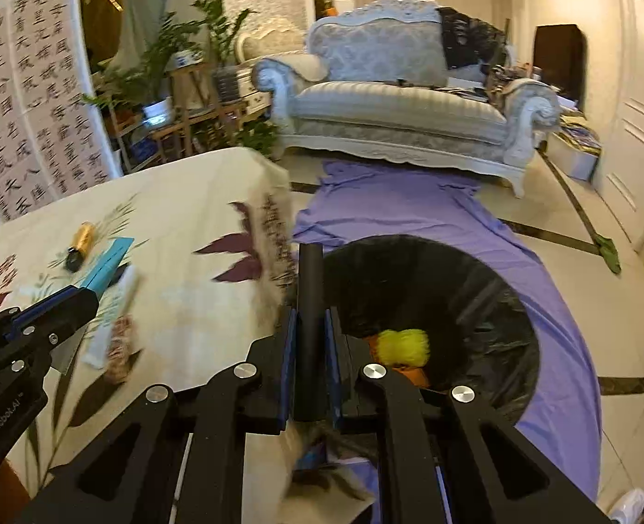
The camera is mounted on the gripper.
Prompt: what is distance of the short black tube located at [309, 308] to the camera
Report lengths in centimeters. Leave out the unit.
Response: 12.2

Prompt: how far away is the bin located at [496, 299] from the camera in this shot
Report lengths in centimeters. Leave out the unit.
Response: 28.5

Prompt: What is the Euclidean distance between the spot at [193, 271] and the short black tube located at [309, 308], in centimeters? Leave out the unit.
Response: 14.9

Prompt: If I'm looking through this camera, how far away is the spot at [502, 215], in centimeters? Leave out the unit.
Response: 129.2

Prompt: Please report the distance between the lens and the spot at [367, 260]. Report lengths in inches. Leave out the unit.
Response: 14.1

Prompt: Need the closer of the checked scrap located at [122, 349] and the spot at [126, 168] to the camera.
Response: checked scrap located at [122, 349]

